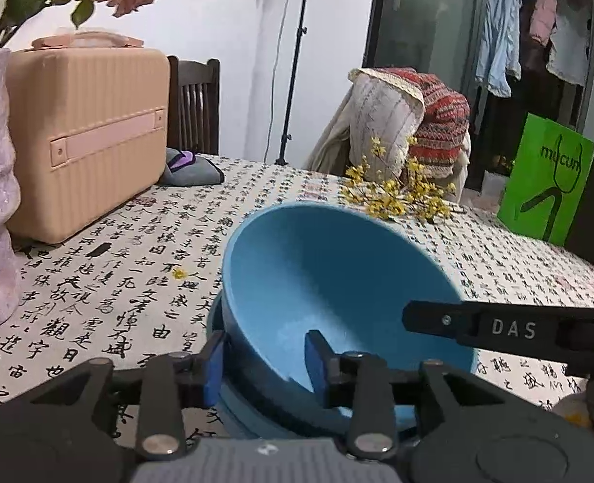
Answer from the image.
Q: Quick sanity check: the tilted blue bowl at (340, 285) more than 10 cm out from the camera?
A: Yes
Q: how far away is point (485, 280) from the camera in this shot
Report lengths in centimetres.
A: 50.8 cm
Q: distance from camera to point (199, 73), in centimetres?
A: 107.9 cm
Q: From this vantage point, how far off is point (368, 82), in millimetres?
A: 1256 mm
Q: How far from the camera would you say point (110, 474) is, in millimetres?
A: 44 mm
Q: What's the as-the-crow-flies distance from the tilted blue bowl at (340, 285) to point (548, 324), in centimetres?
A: 14.1 cm
